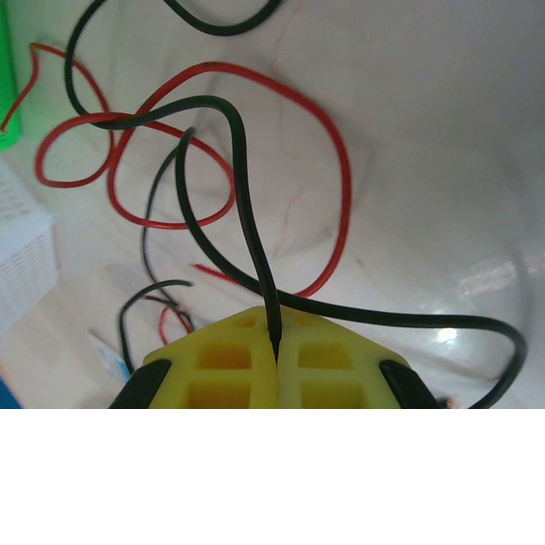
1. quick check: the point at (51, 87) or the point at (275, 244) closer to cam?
point at (275, 244)
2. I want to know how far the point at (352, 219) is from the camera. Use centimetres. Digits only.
11.9
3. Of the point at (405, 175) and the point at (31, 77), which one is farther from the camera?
point at (31, 77)
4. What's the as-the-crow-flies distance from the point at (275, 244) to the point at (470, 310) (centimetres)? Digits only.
7.8
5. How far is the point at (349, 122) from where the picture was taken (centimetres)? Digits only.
10.3
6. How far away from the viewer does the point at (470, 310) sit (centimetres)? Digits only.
10.5
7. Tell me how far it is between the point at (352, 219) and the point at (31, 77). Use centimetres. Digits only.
24.6
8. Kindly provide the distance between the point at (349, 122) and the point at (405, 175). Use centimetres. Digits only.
2.3
